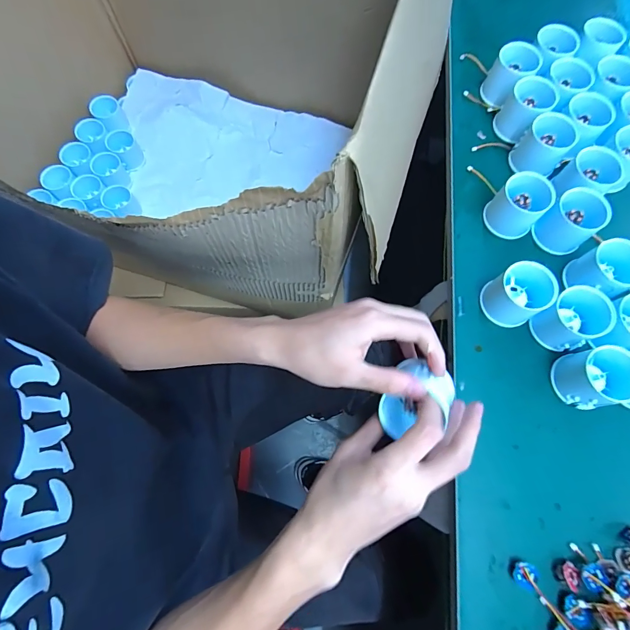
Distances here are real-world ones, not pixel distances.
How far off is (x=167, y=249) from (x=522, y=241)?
42.8cm

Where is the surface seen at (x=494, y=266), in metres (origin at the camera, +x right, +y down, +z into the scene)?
(0.205, -0.055, 0.420)

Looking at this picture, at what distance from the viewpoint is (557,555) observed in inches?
12.97

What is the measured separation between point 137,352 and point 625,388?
1.544 ft

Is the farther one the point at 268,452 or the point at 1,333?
the point at 268,452

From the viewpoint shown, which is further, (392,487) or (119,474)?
(119,474)

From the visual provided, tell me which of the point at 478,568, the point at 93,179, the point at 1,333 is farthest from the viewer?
the point at 93,179

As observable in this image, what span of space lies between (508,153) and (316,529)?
0.476m

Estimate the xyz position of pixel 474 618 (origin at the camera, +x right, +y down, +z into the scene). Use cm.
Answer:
(13.7, 26.2, 31.7)

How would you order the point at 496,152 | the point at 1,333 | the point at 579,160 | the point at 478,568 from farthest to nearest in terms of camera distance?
1. the point at 496,152
2. the point at 579,160
3. the point at 478,568
4. the point at 1,333

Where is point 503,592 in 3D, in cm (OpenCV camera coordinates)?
(16.5, 24.3, 32.2)

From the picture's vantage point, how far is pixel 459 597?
0.322 m

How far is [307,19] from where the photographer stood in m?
0.692

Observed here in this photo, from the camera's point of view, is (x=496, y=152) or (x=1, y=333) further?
(x=496, y=152)

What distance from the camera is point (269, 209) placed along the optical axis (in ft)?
1.089

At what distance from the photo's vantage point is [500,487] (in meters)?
0.347

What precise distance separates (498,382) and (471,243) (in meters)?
0.159

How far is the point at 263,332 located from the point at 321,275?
16.5 cm

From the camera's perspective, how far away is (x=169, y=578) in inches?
13.11

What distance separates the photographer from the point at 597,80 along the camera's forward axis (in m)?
0.440

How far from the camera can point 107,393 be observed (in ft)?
1.058

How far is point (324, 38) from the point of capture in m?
0.727
